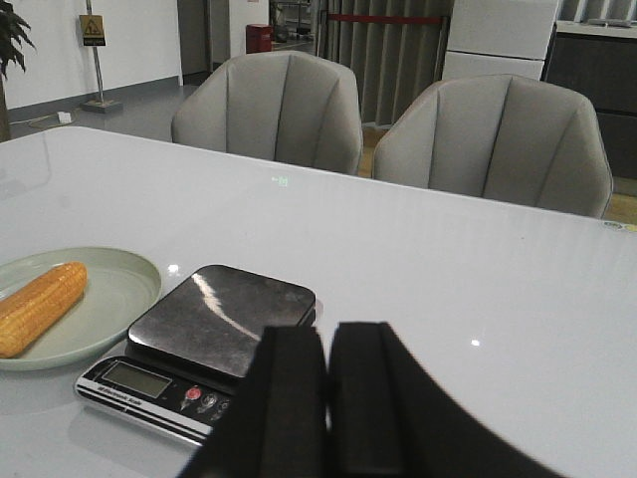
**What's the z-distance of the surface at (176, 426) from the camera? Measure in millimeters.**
It's about 363 mm away.

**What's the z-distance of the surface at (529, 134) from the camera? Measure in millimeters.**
It's about 1088 mm away.

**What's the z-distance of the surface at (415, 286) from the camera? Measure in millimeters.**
It's about 597 mm away.

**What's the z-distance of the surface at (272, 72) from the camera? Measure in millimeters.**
It's about 1280 mm away.

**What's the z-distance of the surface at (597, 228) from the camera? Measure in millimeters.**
It's about 782 mm away.

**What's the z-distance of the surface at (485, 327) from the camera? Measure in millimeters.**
It's about 532 mm away.

